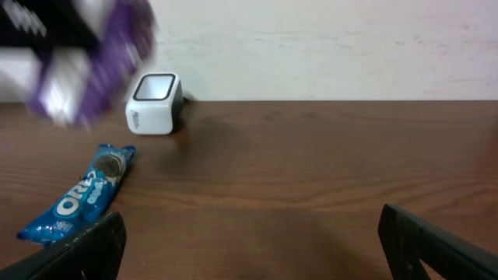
Could the fingertips reach the barcoded blue packet at [78, 209] only by traveling more than 20cm in a straight line? Yes.
Are the gripper's fingertips right or left of the purple package at [85, 76] from this viewpoint? Right.
fingertips past the purple package at [85, 76] after moving the gripper 9cm forward? No.
To drag the purple package at [85, 76] across to the barcoded blue packet at [78, 209], does it go up or down in the image? Down.
